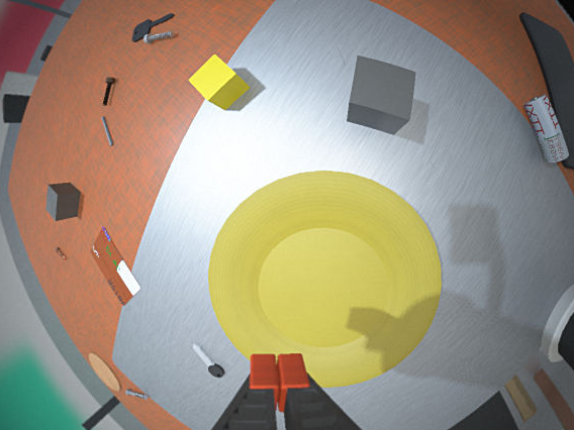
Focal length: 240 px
**How far away along the pointing direction is the block @ (381, 95) from the gripper fingertips?
A) 4.9 cm
B) 3.3 cm**
B

**What do the fingertips have to move, sideways, up/down and forward/back, to reach the bolt @ (110, 83)?
A) right: 16.9 cm / up: 20.0 cm / forward: 14.8 cm
B) left: 16.9 cm / up: 20.0 cm / forward: 14.8 cm
C) right: 16.9 cm / down: 20.0 cm / forward: 14.8 cm
D) left: 16.9 cm / down: 20.0 cm / forward: 14.8 cm**
B

**Along the gripper's own up/down axis, how far is the plate @ (325, 276) from the gripper's pointing line, in centimeters?**
Up: 1.3 cm

